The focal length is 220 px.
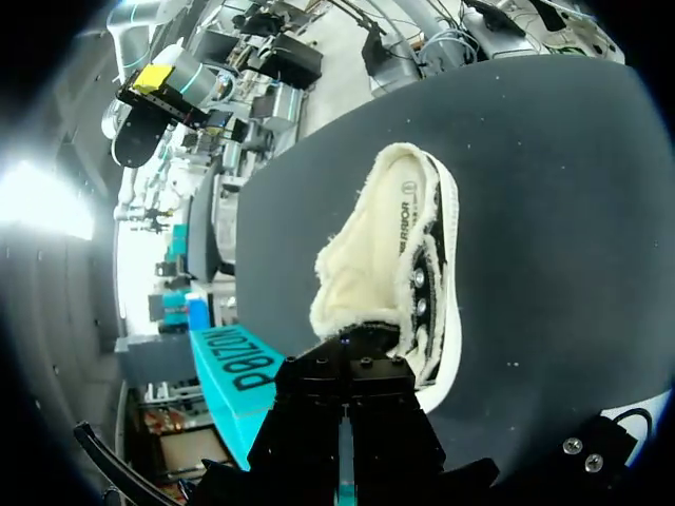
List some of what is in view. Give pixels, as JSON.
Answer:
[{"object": "shoe", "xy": [396, 265]}]

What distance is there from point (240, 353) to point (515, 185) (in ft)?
1.649

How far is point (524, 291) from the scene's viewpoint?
0.139 m

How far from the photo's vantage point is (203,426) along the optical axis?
2.022 m

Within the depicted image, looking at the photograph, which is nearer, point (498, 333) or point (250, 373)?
point (498, 333)

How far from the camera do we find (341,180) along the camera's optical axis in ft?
0.967

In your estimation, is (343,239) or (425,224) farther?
(343,239)

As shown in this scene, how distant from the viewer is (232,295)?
47.62 inches

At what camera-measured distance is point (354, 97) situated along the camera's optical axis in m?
1.226

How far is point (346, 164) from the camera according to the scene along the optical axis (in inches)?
11.34

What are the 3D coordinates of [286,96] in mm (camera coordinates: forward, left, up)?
(1502, 486, 1397)

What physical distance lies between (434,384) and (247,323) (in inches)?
20.14

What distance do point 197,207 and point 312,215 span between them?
155.6 centimetres

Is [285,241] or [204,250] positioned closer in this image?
[285,241]

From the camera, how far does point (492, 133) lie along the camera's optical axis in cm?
15.1

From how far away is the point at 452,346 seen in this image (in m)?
0.162

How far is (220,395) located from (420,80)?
857 millimetres

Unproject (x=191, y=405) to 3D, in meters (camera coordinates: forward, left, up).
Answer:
(2.266, 2.324, -2.248)
